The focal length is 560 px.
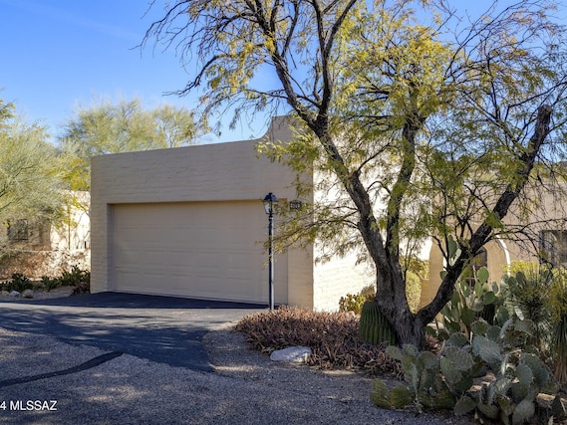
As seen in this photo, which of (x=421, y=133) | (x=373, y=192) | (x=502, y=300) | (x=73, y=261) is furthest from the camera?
(x=73, y=261)

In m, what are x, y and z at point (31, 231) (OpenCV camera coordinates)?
(-8.62, 0.65, 19.38)

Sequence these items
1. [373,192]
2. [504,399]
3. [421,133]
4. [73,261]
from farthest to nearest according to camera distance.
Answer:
[73,261]
[373,192]
[421,133]
[504,399]

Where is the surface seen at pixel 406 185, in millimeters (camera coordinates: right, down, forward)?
(1435, -315, 6588)

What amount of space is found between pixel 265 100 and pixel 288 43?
868 mm

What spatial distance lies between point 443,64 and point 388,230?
2442 mm

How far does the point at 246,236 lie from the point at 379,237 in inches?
199

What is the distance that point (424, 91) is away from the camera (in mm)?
6964

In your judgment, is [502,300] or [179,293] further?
[179,293]

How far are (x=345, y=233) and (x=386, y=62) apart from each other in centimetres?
266

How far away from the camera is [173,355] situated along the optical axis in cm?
732

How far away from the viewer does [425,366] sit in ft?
18.3

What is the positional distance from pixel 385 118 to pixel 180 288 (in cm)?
771

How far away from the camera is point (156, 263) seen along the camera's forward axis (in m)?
13.9

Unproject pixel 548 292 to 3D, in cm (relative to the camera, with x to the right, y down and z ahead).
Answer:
(342, 103, 724)

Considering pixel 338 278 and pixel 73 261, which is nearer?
pixel 338 278

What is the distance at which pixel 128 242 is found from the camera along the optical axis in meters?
14.5

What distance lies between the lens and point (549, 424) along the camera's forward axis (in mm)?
4969

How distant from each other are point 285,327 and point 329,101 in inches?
137

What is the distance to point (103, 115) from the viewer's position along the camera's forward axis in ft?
85.3

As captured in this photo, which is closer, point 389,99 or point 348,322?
point 389,99

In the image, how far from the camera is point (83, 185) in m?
20.8

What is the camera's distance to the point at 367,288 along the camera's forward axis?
1304 cm
